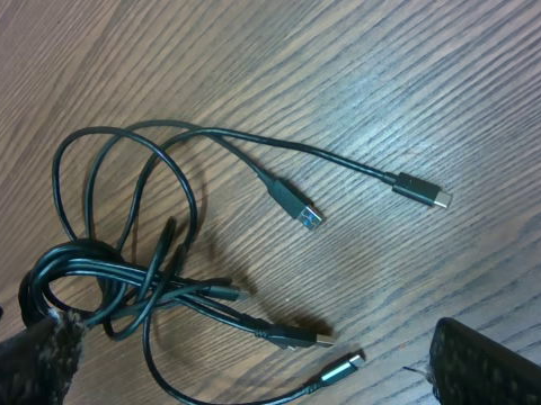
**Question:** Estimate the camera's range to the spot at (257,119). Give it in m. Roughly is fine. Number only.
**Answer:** 0.25

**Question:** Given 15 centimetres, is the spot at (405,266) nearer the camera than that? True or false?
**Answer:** False.

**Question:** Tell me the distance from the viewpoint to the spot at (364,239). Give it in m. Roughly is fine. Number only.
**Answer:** 0.22

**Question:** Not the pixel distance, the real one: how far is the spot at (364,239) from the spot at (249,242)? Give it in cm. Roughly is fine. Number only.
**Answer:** 8

